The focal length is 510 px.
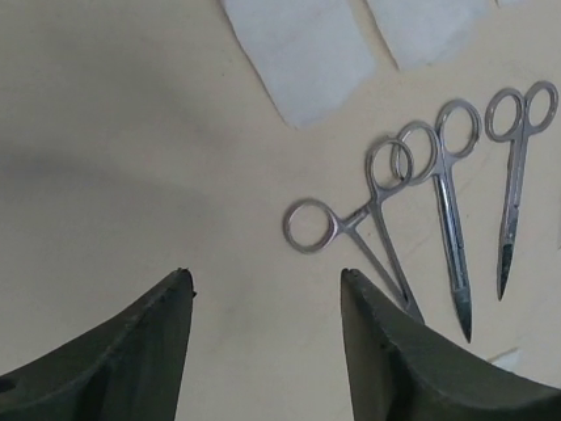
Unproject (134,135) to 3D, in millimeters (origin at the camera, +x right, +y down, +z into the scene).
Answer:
(-52, -27, 182)

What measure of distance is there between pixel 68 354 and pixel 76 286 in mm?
112

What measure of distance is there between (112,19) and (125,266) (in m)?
0.091

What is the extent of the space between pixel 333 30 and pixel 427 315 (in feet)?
0.567

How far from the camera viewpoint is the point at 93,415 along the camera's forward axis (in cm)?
7.0

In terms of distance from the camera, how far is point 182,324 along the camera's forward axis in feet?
0.431

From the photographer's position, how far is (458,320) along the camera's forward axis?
308 mm

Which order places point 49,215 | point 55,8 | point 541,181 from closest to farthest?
point 55,8
point 49,215
point 541,181

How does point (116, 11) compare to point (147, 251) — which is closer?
point (116, 11)

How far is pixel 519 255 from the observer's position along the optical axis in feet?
1.021

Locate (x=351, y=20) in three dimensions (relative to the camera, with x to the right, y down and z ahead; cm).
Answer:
(2.9, -7.6, 20.2)

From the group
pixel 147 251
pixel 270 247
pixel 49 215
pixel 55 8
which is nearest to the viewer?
pixel 55 8

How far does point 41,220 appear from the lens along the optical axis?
0.179 metres

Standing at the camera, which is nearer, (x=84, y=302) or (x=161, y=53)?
(x=161, y=53)

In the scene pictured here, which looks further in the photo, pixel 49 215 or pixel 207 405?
pixel 207 405

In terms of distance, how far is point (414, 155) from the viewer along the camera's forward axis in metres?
0.245

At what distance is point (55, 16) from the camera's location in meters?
0.157

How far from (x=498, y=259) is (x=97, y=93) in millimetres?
243

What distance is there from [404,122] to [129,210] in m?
0.128

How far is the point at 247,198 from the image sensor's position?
0.211 metres

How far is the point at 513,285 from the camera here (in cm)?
32.0

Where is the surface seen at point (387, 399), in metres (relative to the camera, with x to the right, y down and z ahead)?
(0.017, 0.030, 0.081)
